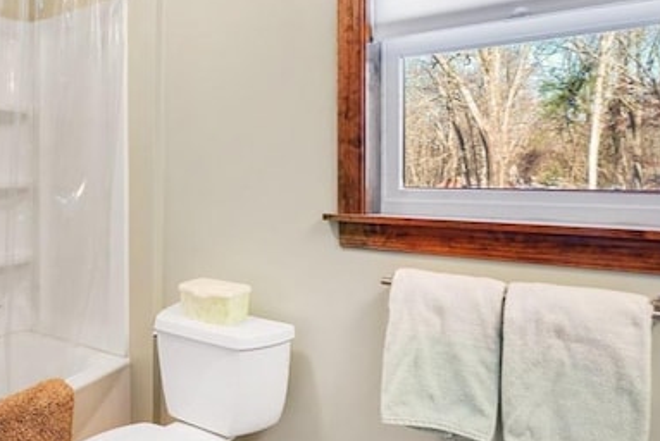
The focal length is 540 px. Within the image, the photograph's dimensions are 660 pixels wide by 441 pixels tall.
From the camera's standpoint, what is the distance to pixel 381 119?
1696mm

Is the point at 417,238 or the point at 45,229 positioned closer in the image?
the point at 417,238

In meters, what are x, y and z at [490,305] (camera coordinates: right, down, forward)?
(0.40, 0.21, 1.40)

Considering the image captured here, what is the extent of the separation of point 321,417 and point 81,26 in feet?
5.49

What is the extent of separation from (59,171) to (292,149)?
96cm

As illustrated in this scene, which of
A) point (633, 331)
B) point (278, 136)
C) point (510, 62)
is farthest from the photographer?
point (278, 136)

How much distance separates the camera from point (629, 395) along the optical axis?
126 centimetres

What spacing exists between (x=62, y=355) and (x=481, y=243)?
5.45 ft

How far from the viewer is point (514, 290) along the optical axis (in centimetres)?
138

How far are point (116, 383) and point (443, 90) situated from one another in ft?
5.42

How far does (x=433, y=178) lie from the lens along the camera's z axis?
1655mm

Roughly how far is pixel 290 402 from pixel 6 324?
3.34ft

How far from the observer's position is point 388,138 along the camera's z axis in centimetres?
169

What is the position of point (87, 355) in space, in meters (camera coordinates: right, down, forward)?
(-0.99, 0.54, 2.18)

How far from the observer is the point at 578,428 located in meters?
1.31

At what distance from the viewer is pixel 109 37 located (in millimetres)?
2047

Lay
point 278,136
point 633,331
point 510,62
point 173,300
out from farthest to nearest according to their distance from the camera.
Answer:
point 173,300 > point 278,136 > point 510,62 > point 633,331

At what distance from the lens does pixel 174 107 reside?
2.04 metres

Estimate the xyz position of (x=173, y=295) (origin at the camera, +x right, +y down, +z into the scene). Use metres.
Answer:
(-0.63, 0.29, 2.16)

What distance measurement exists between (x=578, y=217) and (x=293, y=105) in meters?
0.91

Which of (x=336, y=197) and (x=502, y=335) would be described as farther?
(x=336, y=197)

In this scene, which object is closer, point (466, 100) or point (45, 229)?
point (466, 100)

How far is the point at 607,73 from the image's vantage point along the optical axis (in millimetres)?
1401
